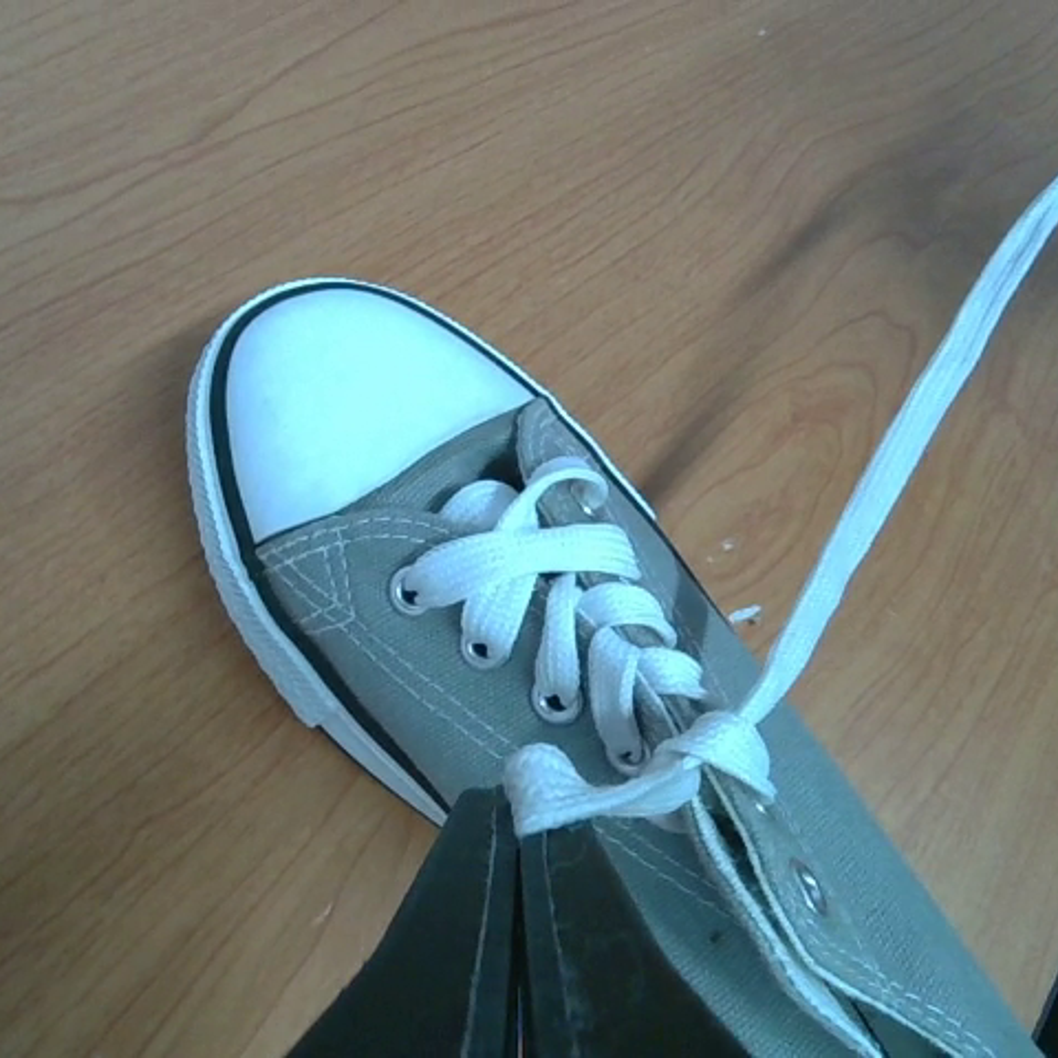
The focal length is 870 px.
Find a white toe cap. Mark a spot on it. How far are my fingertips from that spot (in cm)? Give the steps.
Where the fingertips would meet: pixel (520, 843), depth ≈ 9.5 cm
White toe cap: pixel (349, 380), depth ≈ 17.4 cm
Ahead = object depth − fingertip depth = 17.4 − 9.5 = 7.9 cm
Right of the fingertips ≈ -3.4 cm
Down from the fingertips ≈ -6.5 cm
Distance = √(ahead² + right² + down²) = √(7.9² + (-3.4)² + (-6.5)²) = 10.8 cm
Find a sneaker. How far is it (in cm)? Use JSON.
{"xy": [441, 571], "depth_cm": 15.4}
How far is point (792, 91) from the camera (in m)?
0.326
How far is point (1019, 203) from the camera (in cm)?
33.9
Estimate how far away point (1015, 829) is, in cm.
22.6
